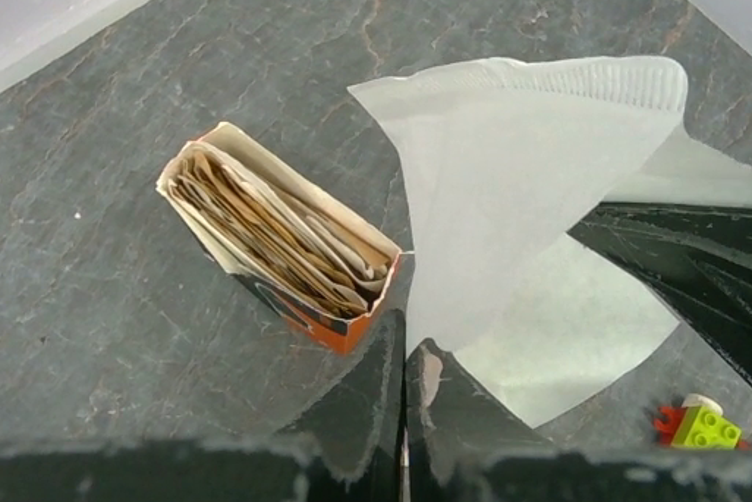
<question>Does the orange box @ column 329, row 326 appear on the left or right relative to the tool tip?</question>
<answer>left</answer>
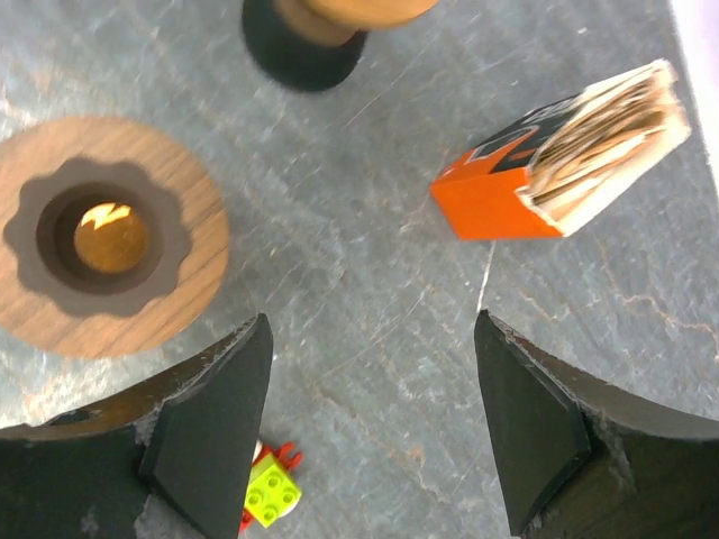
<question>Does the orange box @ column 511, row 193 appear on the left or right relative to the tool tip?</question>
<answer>right</answer>
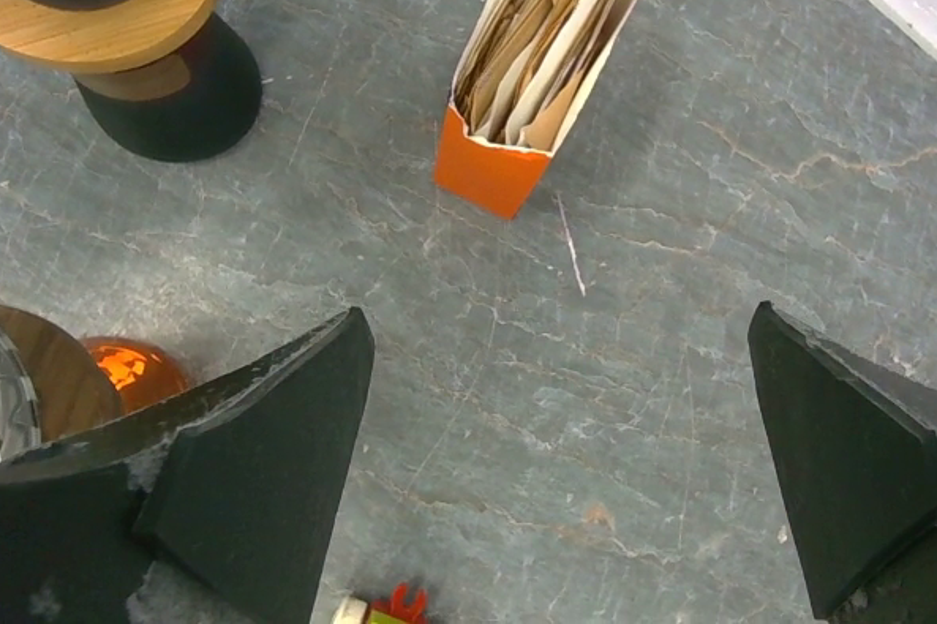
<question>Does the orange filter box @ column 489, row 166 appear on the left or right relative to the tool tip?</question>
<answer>left</answer>
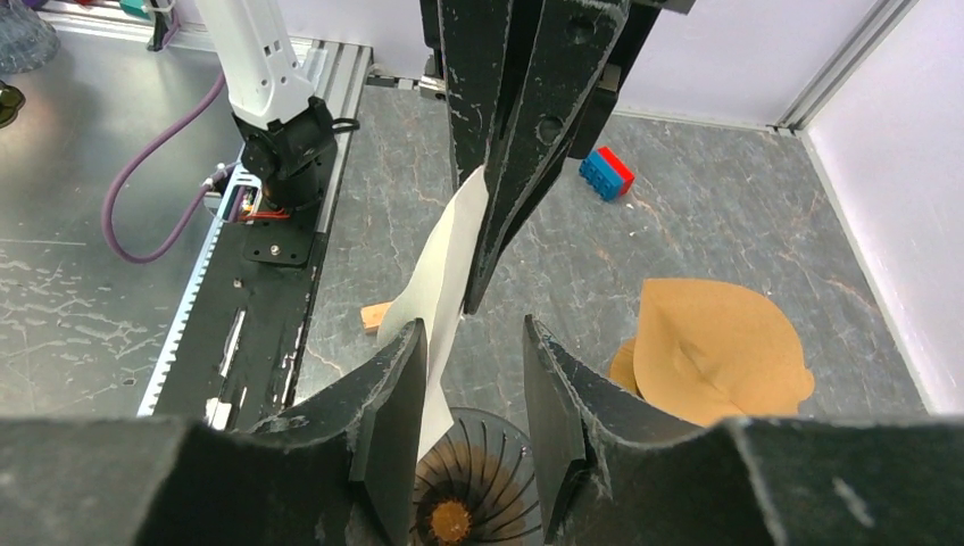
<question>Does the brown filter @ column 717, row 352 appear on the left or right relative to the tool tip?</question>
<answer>right</answer>
